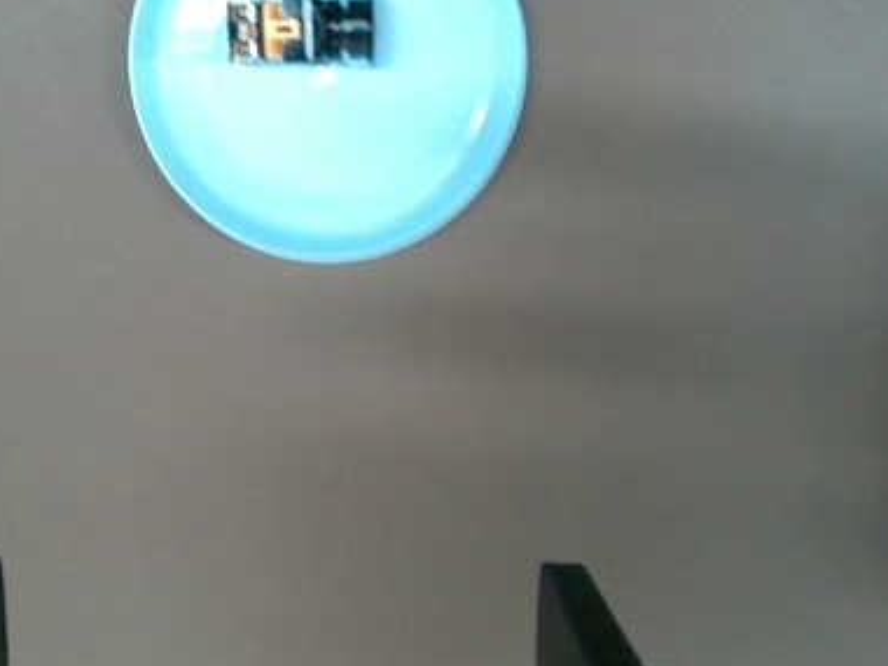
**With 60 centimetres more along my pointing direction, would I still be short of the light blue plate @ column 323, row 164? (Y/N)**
N

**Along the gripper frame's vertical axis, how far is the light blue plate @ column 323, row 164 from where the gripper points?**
up 8.9 centimetres

